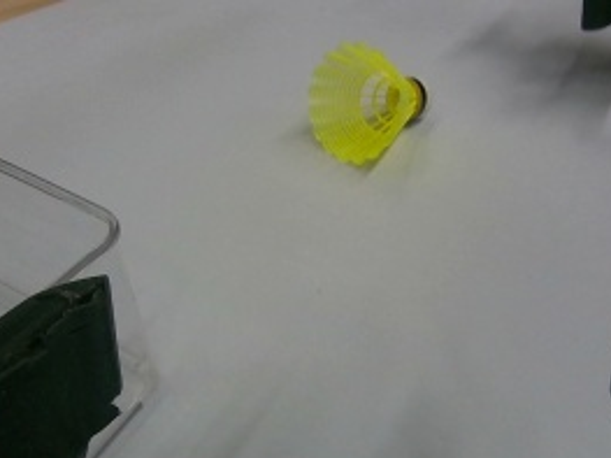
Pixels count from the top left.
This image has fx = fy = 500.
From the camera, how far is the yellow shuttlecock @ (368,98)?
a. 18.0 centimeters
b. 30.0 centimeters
b. 30.0 centimeters
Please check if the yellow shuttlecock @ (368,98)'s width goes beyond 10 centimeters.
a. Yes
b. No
b. No
